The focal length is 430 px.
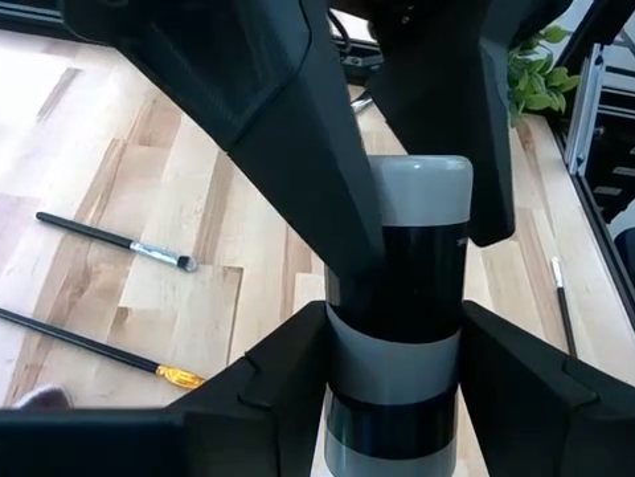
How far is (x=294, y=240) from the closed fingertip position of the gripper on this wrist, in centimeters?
28.5

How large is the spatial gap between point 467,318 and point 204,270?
29.7 cm

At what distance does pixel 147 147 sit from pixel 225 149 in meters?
0.388

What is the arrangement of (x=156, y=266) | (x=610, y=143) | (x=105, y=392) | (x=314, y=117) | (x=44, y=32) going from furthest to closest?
(x=610, y=143) > (x=44, y=32) > (x=156, y=266) > (x=105, y=392) > (x=314, y=117)

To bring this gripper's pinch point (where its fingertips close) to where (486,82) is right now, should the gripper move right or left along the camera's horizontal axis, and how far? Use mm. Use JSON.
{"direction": "right", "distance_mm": 25}

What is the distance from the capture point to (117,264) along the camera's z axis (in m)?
0.355

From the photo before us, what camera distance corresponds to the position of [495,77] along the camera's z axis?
111mm

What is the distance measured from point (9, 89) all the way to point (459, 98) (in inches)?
19.55

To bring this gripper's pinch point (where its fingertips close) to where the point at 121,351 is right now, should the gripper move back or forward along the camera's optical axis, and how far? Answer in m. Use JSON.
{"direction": "forward", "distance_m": 0.203}

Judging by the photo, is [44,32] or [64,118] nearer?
[64,118]

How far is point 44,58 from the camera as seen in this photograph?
1.603 feet

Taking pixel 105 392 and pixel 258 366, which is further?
pixel 105 392

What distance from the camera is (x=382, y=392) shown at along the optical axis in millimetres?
86

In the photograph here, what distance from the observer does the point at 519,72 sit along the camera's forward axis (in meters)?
0.397

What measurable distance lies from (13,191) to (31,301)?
112 millimetres

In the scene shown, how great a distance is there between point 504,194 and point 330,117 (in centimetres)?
5.7

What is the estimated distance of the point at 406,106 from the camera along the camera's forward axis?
0.427 ft

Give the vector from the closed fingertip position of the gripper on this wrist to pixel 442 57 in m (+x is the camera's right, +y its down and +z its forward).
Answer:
(0.016, -0.072, 0.012)

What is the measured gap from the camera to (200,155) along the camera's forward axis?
435 mm

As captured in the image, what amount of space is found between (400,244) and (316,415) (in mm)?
39

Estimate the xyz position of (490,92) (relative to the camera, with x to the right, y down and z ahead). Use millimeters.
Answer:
(45, -38, 109)

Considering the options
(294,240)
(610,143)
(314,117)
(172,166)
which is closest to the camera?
(314,117)

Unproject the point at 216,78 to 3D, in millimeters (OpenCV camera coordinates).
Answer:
(-18, -29, 79)

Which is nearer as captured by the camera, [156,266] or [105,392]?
[105,392]

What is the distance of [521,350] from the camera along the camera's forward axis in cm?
7.3

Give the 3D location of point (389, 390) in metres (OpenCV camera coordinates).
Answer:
(0.015, 0.031, 0.086)

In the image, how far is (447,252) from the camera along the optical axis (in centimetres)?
8.2
